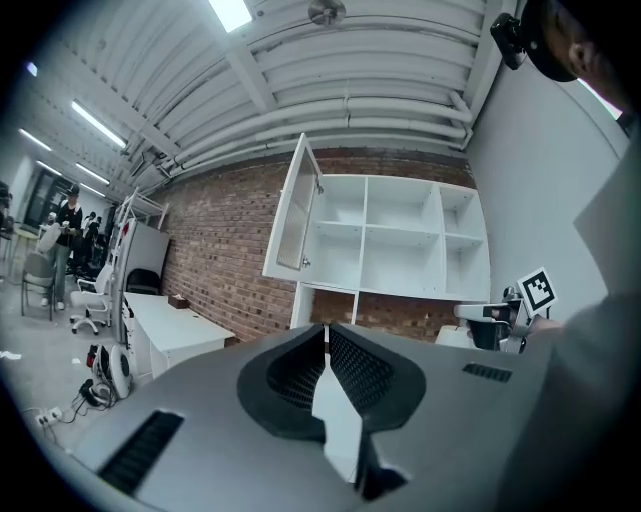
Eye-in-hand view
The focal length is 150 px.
depth reading for pixel (x=304, y=267) (metres): 0.754
pixel (x=262, y=314) z-depth (metres): 1.057
Euclidean pixel (x=243, y=233)–pixel (x=304, y=267) (metres): 0.846
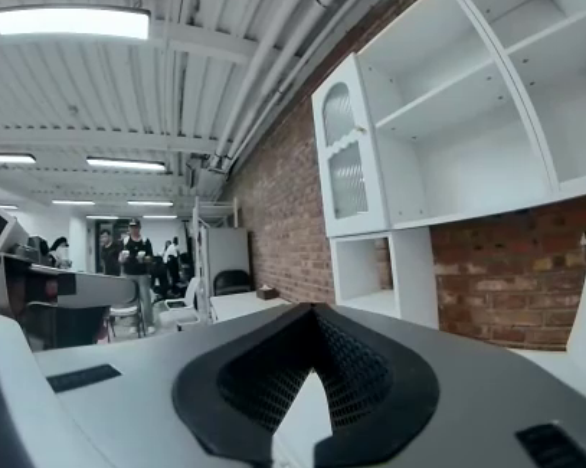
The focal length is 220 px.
depth reading for pixel (x=287, y=81) (metres): 1.467
pixel (x=317, y=320) z-depth (metres): 0.112
Euclidean pixel (x=169, y=92)–pixel (x=314, y=81) (metres): 1.625
